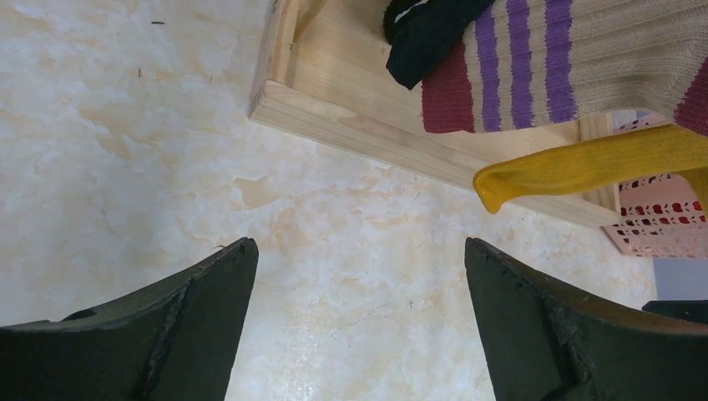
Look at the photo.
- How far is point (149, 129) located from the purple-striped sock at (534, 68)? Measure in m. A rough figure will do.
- 0.28 m
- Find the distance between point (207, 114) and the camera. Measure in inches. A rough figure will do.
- 12 in
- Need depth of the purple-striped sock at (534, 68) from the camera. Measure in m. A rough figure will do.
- 0.19 m
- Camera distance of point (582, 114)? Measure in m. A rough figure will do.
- 0.18 m
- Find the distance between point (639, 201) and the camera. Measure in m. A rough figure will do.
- 0.56 m
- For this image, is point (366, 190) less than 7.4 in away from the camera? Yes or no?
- No
